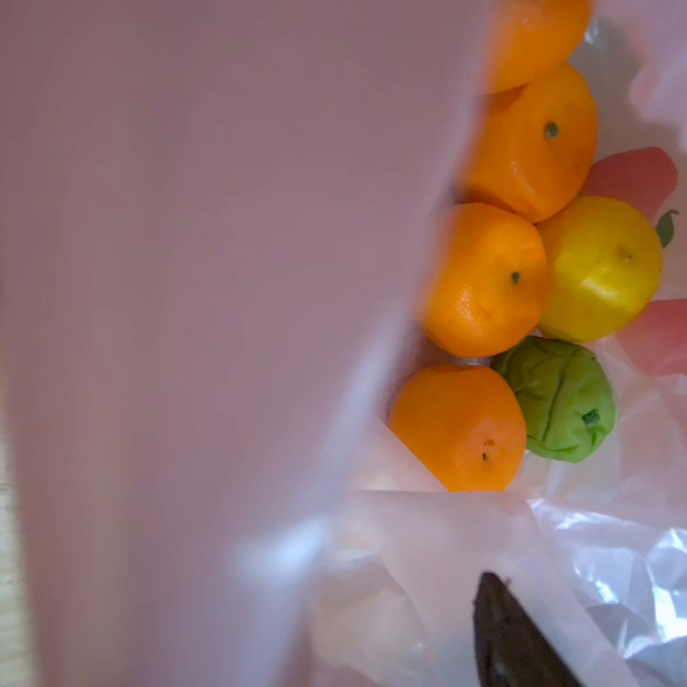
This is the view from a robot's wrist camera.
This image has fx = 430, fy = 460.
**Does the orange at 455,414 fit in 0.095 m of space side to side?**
yes

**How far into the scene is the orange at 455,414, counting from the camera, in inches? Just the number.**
8.7

